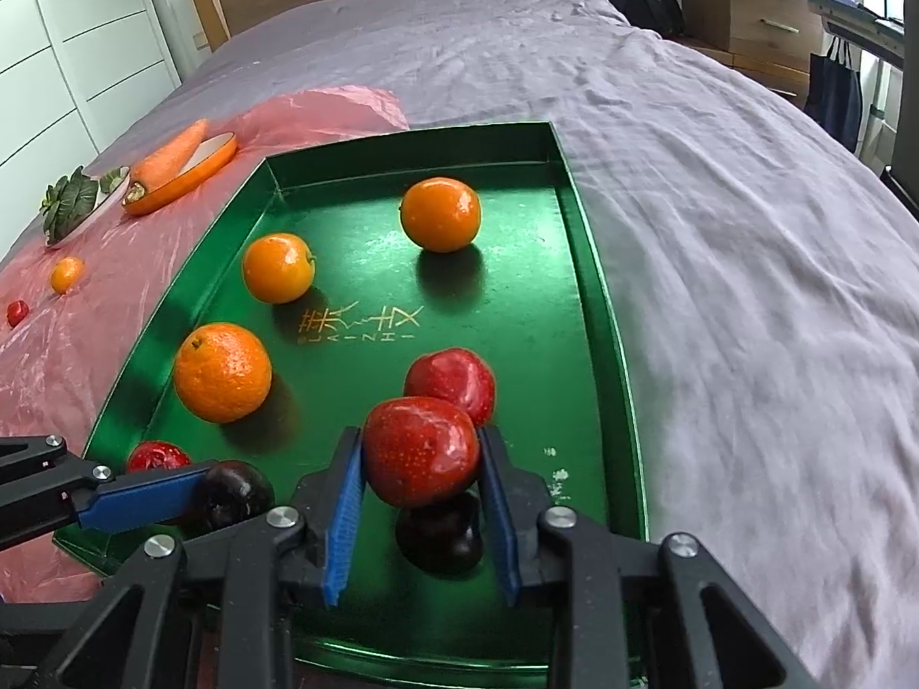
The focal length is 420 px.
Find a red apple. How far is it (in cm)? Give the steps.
Position in the image: (422, 449)
Endpoints: (363, 456), (479, 446)
Span in the image = √((479 - 363)² + (456 - 446)²) = 116 px
True span ≈ 3.1 cm
Depth = focal length × true span / span in the image = 420 × 3.1 / 116 = 11.2 cm
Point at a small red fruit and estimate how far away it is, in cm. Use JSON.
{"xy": [151, 455], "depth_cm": 13.7}
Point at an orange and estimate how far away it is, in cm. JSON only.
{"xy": [222, 372], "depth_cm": 15.3}
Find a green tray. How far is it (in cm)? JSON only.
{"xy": [524, 296], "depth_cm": 19.1}
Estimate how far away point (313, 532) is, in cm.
7.6
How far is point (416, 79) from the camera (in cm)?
48.7
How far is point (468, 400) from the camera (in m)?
0.133
